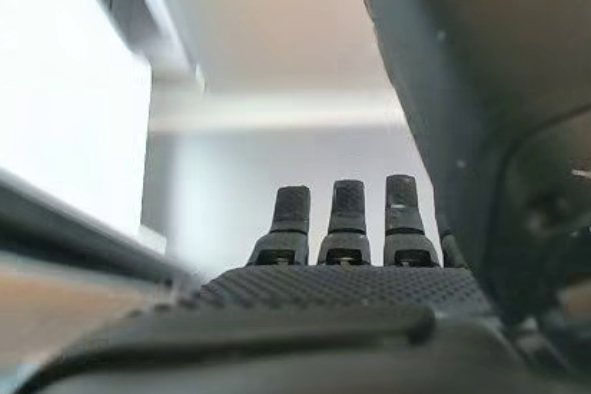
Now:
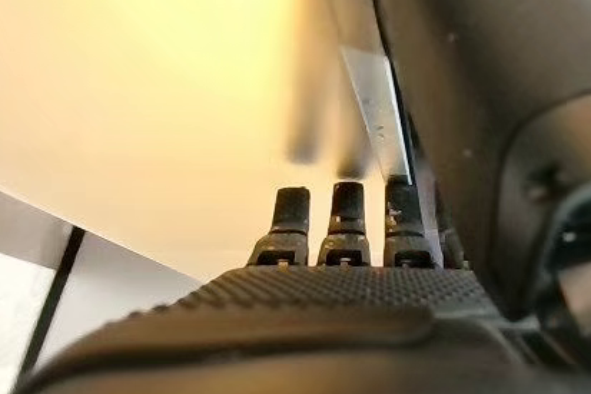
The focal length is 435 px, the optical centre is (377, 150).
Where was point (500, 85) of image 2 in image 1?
on the gripper
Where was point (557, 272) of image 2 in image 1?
on the gripper
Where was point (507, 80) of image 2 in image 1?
on the gripper
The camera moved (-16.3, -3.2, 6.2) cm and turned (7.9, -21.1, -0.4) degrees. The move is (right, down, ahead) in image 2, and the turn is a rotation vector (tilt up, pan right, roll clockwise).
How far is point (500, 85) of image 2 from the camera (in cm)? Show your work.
In image 1: it moves with the camera, so can't triangulate
Estimated depth: about 5.0 cm
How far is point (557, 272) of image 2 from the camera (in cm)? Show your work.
In image 1: it moves with the camera, so can't triangulate
Estimated depth: about 5.1 cm
